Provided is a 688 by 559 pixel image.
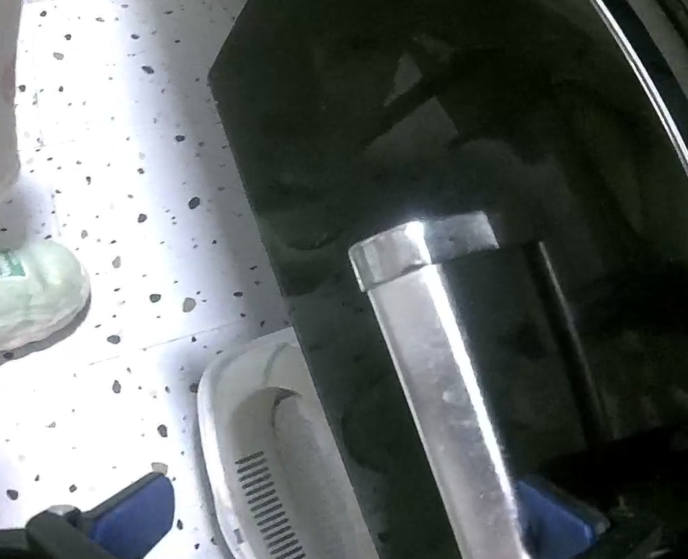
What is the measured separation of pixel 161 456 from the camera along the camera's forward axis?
338 mm

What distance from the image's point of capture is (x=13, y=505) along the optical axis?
273mm

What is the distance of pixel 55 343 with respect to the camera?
0.327 m

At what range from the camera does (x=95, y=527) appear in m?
0.084

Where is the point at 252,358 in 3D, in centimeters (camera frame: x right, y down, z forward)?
(-6.5, 5.6, 36.5)

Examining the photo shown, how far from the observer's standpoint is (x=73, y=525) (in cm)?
8.1

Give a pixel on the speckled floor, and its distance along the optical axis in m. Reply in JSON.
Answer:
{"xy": [102, 128], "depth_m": 0.399}

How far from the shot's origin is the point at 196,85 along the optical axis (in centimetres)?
45.9

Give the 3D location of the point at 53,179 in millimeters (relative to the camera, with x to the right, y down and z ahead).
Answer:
(-227, -86, 364)

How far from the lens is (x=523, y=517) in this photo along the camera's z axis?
10.9 cm

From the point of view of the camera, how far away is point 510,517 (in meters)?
0.109

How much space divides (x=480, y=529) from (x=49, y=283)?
0.302 meters

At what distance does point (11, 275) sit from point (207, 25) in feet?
1.115
